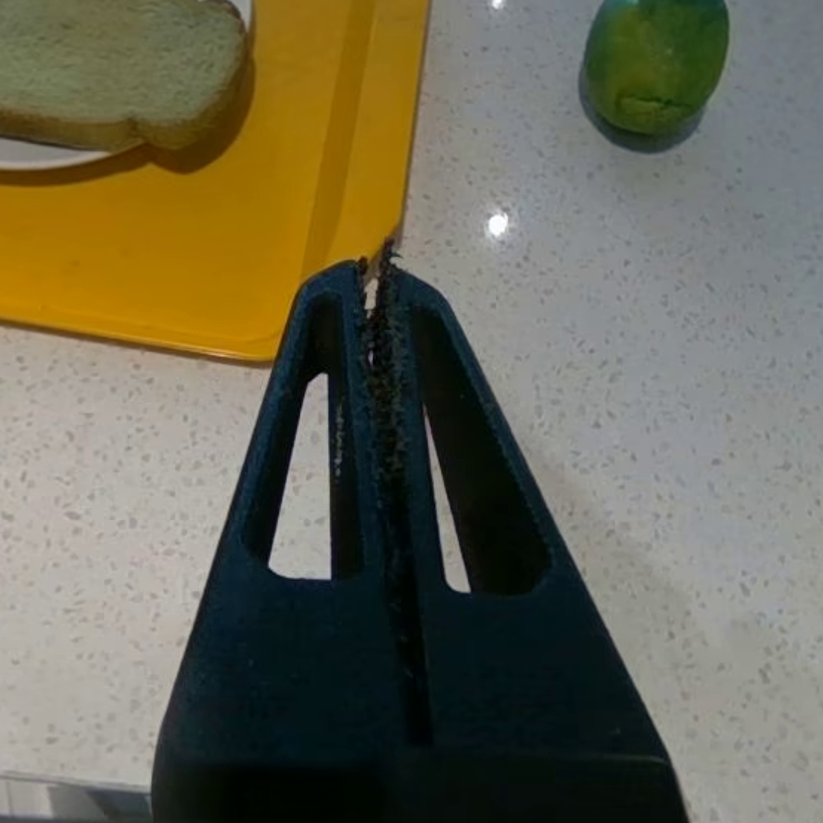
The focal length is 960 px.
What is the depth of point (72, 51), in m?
0.43
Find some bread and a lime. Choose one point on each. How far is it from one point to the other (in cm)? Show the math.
Bread: pixel (88, 61), depth ≈ 43.0 cm
Lime: pixel (663, 27), depth ≈ 41.6 cm
Offset across the image ≈ 25.5 cm
Depth offset = 43.0 - 41.6 = 1.4 cm
Total distance = √(offset across the image² + depth offset²) = √(25.5² + 1.4²) = 25.5 cm
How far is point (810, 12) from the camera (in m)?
0.51
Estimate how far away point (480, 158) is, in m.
0.45
